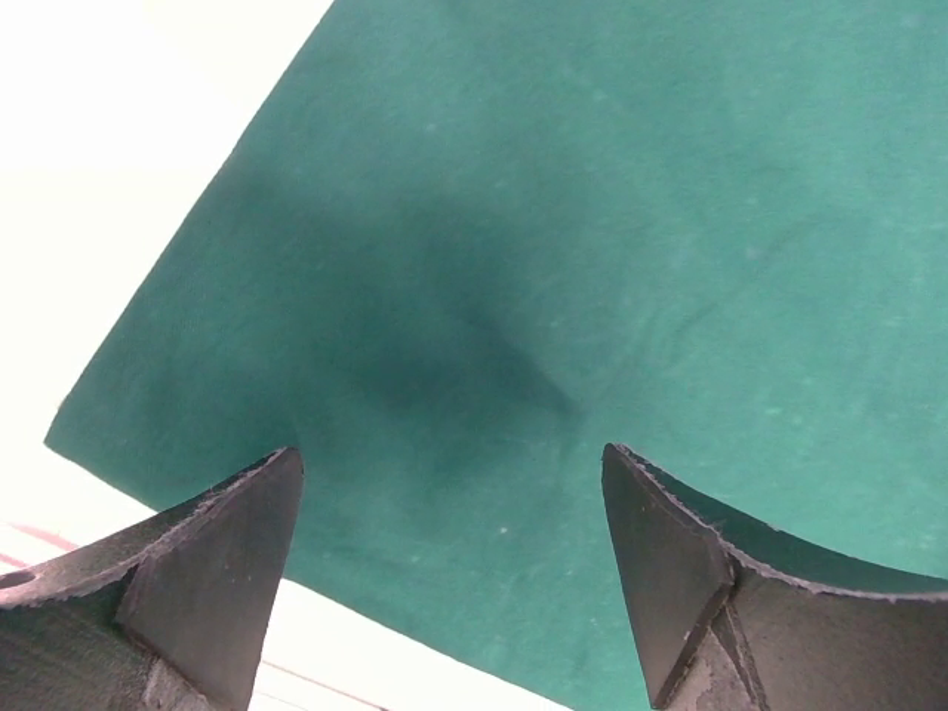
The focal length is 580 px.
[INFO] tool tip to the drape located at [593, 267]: 6.0 cm
